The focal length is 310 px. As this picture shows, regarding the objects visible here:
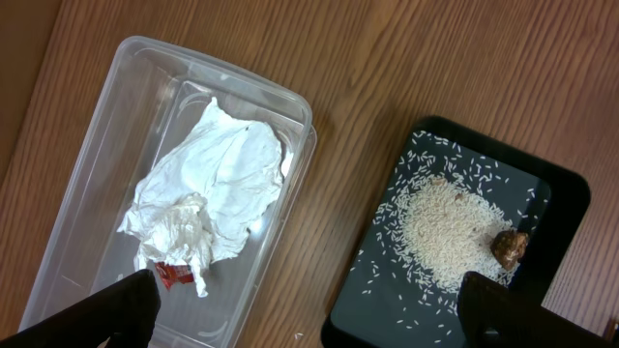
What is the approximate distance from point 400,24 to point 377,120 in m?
0.113

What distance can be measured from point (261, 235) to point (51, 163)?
0.291 m

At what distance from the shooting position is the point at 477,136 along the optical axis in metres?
0.319

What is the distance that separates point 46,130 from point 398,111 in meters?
0.444

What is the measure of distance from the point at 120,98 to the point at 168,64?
59 millimetres

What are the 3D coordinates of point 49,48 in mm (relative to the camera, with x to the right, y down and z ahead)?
(-331, -160, 400)

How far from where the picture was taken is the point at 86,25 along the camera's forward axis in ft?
1.297

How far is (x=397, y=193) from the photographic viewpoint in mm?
357

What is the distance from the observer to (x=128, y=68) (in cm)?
29.2

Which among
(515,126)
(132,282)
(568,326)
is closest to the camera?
(568,326)

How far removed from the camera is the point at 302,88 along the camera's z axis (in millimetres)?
368

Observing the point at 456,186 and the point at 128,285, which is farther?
the point at 456,186

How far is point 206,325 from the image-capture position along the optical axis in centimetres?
38.2

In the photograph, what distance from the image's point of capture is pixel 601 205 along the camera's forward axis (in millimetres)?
341

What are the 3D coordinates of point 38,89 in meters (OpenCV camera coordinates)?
(-0.348, -0.108, 0.402)

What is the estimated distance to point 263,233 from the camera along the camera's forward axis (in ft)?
1.220

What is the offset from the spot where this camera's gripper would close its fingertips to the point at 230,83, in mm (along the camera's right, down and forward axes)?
(-77, -126, 225)

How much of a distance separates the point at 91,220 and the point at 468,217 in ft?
1.356

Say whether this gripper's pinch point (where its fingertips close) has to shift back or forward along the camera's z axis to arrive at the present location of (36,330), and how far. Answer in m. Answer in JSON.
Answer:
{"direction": "back", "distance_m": 0.035}

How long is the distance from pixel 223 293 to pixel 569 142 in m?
0.431

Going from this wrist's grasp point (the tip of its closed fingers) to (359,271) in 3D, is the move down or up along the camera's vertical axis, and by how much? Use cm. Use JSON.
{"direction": "down", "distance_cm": 7.9}

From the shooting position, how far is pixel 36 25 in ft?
1.259

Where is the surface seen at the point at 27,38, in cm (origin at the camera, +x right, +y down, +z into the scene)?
(-34.0, -16.4, 37.9)

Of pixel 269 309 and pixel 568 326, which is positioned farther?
pixel 269 309

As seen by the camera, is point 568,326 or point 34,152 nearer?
point 568,326

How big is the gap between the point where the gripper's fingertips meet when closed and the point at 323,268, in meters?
0.287

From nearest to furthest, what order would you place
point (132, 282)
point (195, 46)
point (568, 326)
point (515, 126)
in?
point (568, 326), point (132, 282), point (515, 126), point (195, 46)
